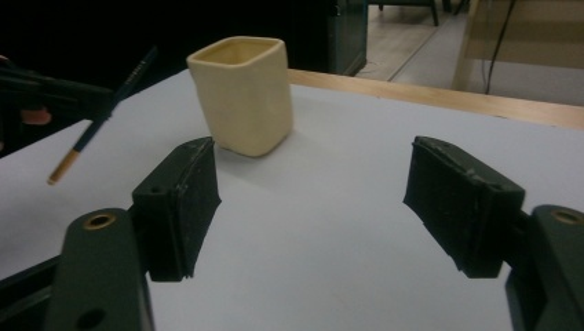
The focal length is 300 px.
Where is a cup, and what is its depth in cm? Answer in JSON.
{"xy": [237, 68], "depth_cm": 27.4}
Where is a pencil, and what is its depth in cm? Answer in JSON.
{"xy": [123, 93], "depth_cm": 25.0}
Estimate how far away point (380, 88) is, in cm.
49.5
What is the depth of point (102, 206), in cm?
31.3
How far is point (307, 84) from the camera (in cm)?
53.9
